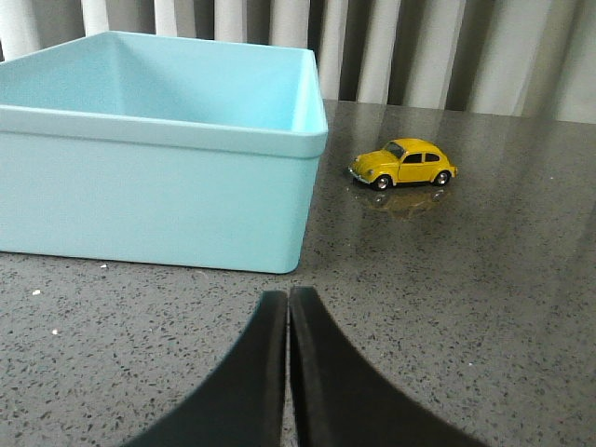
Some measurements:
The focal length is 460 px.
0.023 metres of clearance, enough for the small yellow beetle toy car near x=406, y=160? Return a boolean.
False
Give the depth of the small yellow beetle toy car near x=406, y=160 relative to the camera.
Approx. 0.448 metres.
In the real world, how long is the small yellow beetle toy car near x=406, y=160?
Approx. 0.101 metres.
